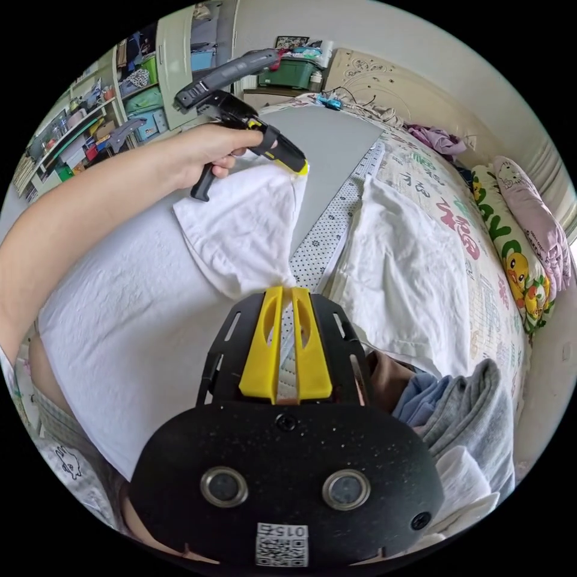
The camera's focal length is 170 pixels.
* **estimated depth of point (x=261, y=274) (mm):** 207
* **closer to viewer point (x=365, y=421) vs point (x=220, y=233):** point (x=365, y=421)
* **point (x=161, y=293) distance from lens (mm):** 187
* **more distant of point (x=436, y=235) / point (x=181, y=391):** point (x=436, y=235)
* **camera-to-point (x=217, y=302) distance (mm):** 192
* **range point (x=365, y=421) to point (x=220, y=233) (mm):** 254
